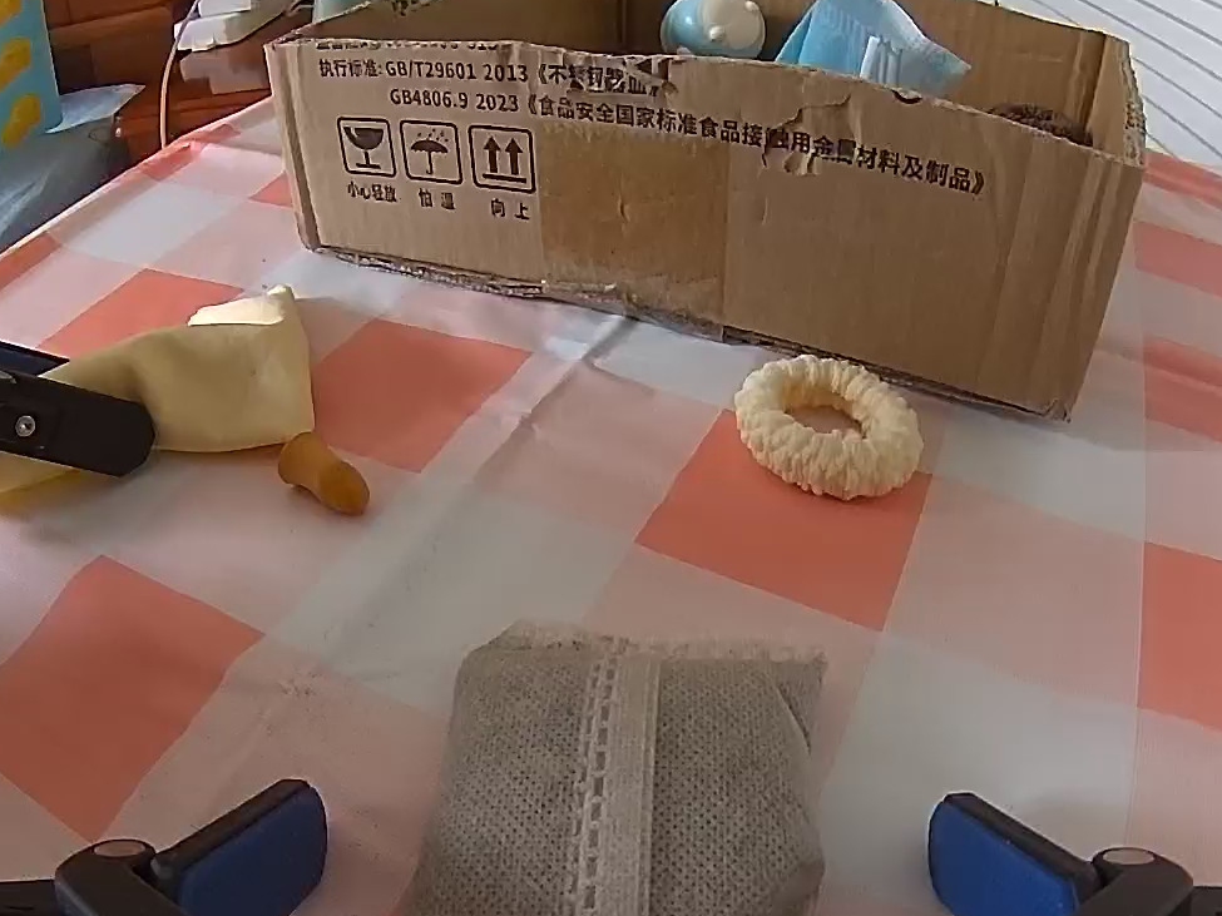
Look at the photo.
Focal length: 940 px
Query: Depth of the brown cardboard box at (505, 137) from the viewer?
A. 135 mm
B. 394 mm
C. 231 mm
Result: C
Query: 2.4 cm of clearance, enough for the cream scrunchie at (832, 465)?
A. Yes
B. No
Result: B
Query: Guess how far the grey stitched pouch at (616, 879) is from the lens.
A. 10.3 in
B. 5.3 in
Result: B
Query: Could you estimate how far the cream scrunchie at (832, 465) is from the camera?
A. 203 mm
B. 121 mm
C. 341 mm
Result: A
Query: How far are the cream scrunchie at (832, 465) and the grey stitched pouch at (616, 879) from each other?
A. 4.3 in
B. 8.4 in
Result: A
